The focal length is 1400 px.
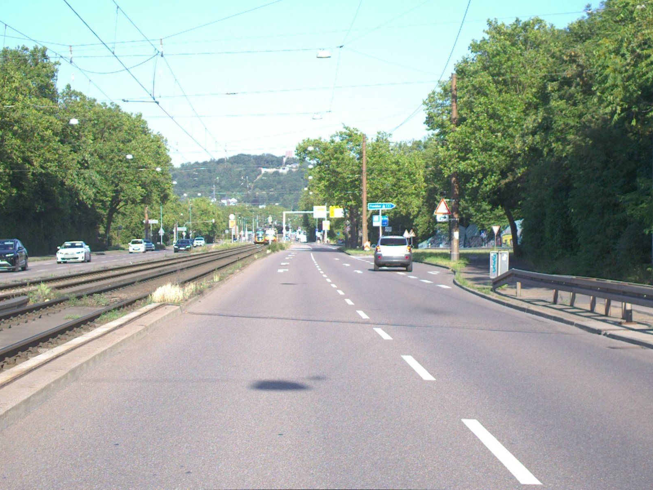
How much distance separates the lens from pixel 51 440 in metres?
9.88

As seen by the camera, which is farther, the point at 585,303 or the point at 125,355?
the point at 585,303

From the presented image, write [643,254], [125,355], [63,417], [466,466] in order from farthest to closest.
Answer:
[643,254] > [125,355] > [63,417] > [466,466]

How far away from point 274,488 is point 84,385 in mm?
5445

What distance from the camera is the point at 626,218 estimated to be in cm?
4128

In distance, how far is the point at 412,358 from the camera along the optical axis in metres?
17.2

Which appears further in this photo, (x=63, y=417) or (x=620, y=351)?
(x=620, y=351)

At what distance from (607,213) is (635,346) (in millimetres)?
22188

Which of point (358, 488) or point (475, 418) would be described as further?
point (475, 418)

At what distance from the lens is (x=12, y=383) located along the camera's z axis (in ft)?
40.6

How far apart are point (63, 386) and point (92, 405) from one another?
499 millimetres

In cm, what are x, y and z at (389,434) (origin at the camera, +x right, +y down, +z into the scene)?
(47, 141, 1050)

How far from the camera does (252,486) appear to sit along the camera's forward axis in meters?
8.26

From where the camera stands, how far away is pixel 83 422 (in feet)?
35.4

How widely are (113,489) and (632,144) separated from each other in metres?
34.9

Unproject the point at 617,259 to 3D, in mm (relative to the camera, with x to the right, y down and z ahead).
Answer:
(8753, 435, 42174)

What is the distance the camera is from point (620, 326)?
2321cm

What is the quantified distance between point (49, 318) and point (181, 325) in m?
3.49

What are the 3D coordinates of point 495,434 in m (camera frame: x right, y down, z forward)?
(1.29, 1.43, 10.66)

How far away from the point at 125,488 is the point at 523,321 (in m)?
18.5

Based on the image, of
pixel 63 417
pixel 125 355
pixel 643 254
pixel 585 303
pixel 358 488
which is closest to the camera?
pixel 358 488

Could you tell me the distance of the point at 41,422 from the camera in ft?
35.2

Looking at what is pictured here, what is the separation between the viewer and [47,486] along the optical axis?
26.9 ft
